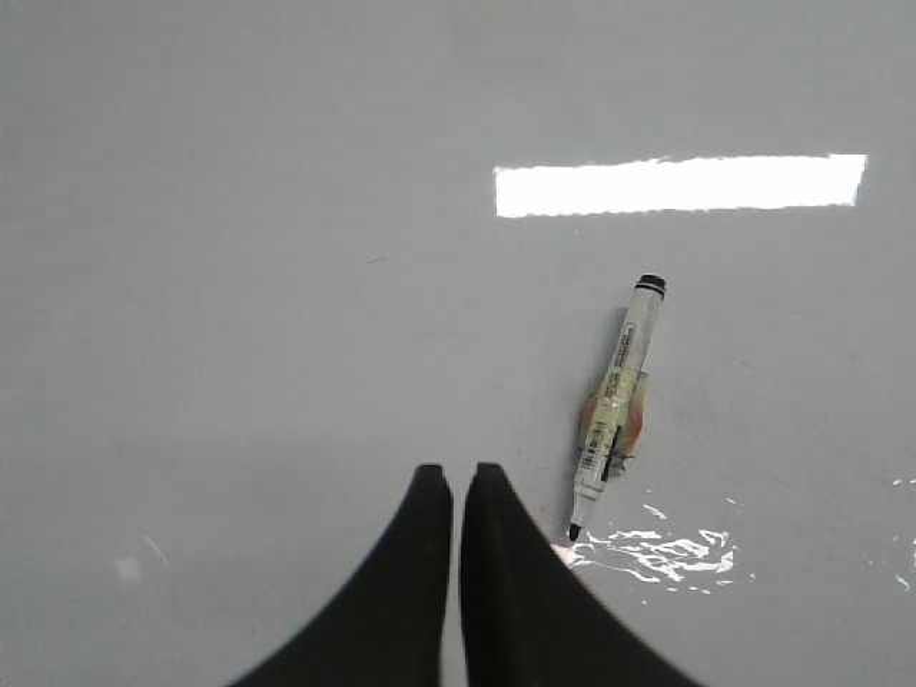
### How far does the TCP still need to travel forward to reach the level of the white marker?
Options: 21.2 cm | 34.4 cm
21.2 cm

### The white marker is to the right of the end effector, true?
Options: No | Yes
Yes

